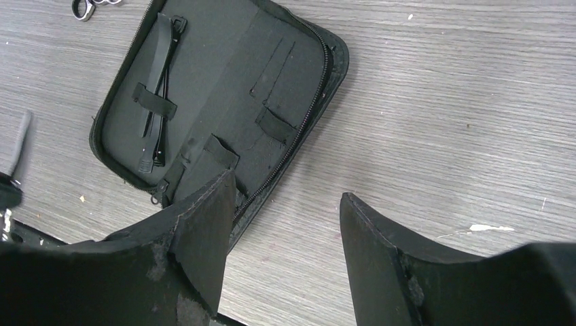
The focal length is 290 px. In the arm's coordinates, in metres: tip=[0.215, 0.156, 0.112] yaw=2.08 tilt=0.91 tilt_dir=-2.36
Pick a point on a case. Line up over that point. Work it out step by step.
Case: pixel (231, 75)
Going straight down, the gripper lands at: (326, 182)
Offset right in the picture ≈ -0.086 m
Offset up in the picture ≈ 0.096 m
Picture right, in the arm's axes = (cos(yaw), sin(yaw)) = (cos(2.08), sin(2.08)) = (-0.487, 0.873)
Picture up, in the arm's axes = (-sin(yaw), cos(yaw)) = (-0.873, -0.487)
Move = offset right × picture right + offset up × picture up = -0.086 × (-0.487, 0.873) + 0.096 × (-0.873, -0.487) = (-0.042, -0.122) m
Target = tip + move = (0.215, 0.156) + (-0.042, -0.122) = (0.173, 0.034) m
Distance to move = √((-0.042)² + (-0.122)²) = 0.129 m
Lined up to begin with (within 0.02 m)? 0.129 ≥ 0.02, so no
